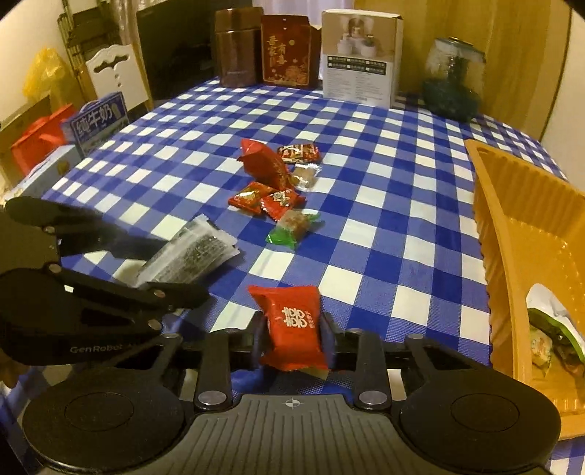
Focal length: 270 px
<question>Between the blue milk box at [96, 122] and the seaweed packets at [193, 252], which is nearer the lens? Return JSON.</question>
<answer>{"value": "seaweed packets"}</answer>
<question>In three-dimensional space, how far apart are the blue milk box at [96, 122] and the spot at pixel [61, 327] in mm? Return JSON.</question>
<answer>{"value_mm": 897}</answer>
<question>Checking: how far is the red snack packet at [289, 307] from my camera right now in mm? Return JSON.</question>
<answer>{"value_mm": 137}</answer>
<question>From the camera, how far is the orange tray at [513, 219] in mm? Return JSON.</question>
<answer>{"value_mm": 240}</answer>
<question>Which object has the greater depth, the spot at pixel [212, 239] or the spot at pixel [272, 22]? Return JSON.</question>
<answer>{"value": "spot at pixel [272, 22]"}</answer>
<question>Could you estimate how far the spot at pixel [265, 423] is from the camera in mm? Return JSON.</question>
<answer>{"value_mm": 47}</answer>
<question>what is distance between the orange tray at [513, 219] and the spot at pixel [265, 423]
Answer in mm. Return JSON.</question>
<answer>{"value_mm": 330}</answer>
